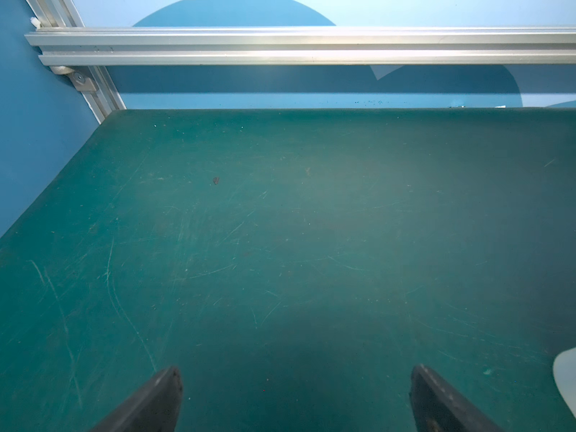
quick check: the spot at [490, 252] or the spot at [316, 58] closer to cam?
The spot at [490, 252].
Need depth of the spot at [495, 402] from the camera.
Approx. 13cm.
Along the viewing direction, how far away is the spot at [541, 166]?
Approx. 27cm.
